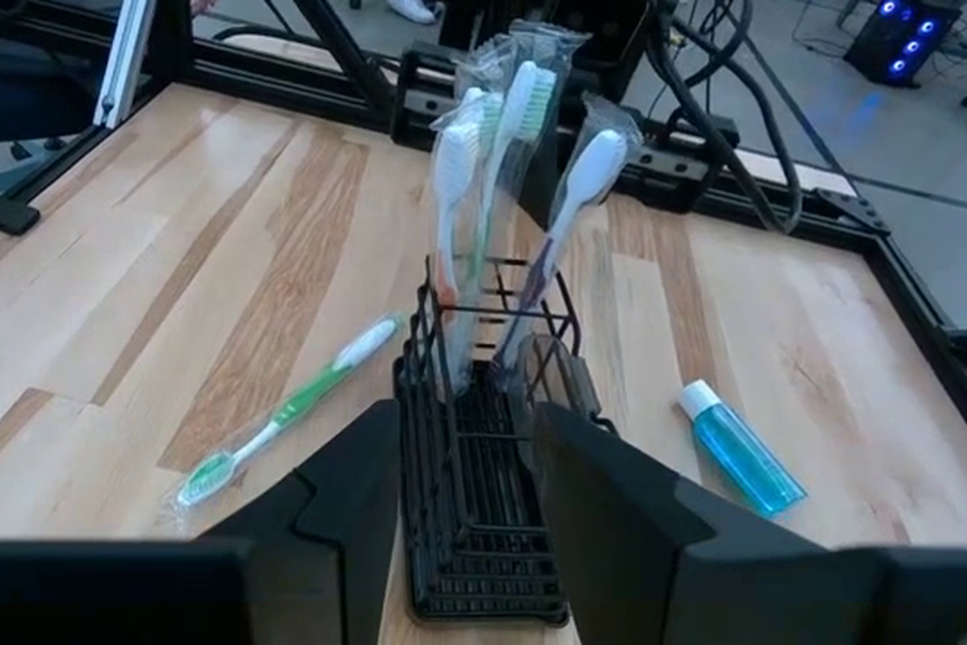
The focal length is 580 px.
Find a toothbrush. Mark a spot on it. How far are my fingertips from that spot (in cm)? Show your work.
Where the fingertips would meet: pixel (468, 425), depth: about 10.9 cm
Toothbrush: pixel (210, 475), depth: about 30.4 cm
Forward = object depth - fingertip depth = 30.4 - 10.9 = 19.5 cm
Right of the fingertips: about -11.6 cm
Down from the fingertips: about 6.0 cm
Distance = sqrt(forward^2 + right^2 + down^2) = sqrt(19.5^2 + (-11.6)^2 + 6.0^2) = 23.5 cm
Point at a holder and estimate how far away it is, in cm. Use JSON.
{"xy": [480, 561], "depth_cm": 28.7}
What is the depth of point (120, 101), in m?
0.515
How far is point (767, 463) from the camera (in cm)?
34.9
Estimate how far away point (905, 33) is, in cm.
398.2
